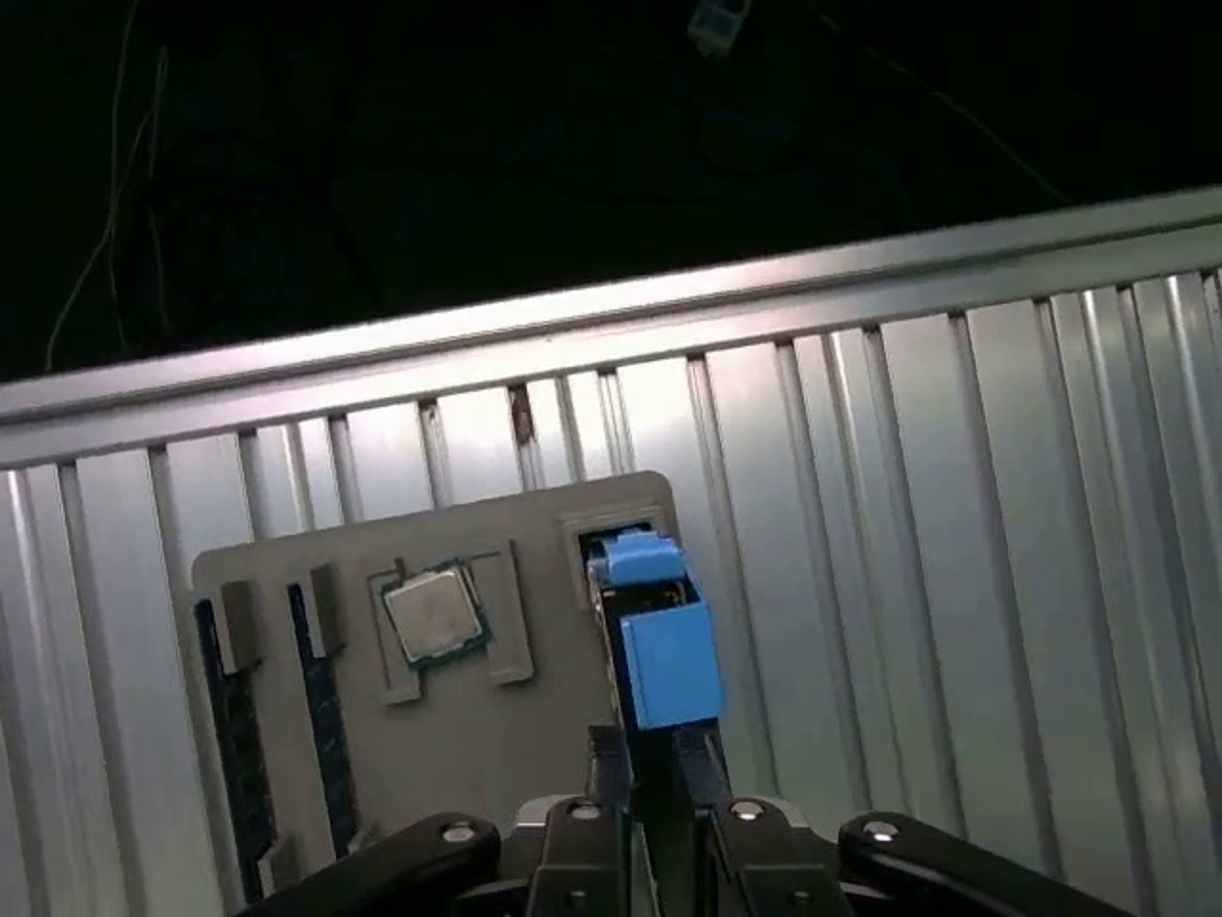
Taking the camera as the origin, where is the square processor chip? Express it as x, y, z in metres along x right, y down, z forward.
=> (-0.072, 0.061, 0.308)
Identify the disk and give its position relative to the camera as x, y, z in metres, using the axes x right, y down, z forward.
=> (0.013, 0.041, 0.171)
